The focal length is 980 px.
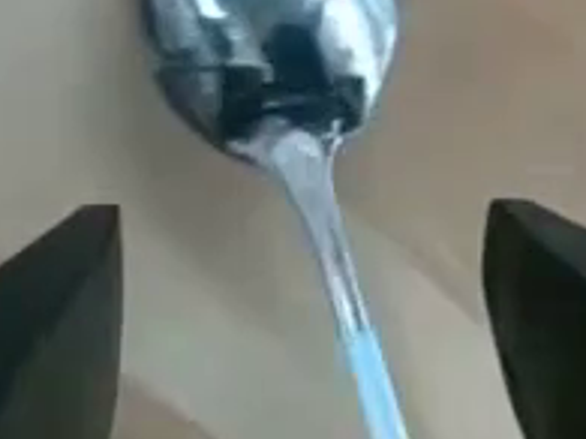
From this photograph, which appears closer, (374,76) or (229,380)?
(374,76)

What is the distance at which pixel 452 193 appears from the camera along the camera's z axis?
0.454 ft

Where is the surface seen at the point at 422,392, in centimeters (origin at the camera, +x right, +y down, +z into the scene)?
(1.8, 2.4, 14.7)

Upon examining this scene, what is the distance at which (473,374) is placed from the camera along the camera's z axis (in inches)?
5.72

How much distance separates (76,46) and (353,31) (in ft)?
0.134

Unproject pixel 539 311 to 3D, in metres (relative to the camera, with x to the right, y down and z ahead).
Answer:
(0.023, 0.008, 0.095)

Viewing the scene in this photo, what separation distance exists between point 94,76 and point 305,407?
0.188 feet

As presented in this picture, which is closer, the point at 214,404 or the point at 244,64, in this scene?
the point at 244,64

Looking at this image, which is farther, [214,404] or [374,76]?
[214,404]

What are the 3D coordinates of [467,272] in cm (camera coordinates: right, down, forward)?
(2.4, 0.7, 14.1)

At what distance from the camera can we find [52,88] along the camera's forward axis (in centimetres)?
13.9

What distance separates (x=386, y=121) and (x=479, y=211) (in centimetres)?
1.8

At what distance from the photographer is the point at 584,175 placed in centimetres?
13.6

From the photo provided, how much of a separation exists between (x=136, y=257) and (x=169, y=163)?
0.050 ft

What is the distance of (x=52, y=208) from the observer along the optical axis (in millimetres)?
144

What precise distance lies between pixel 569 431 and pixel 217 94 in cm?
6.1

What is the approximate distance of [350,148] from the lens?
0.452ft

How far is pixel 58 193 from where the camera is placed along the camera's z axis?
144mm

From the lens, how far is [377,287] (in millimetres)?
143

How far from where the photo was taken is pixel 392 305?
0.144m

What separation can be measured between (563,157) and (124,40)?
6.3 cm
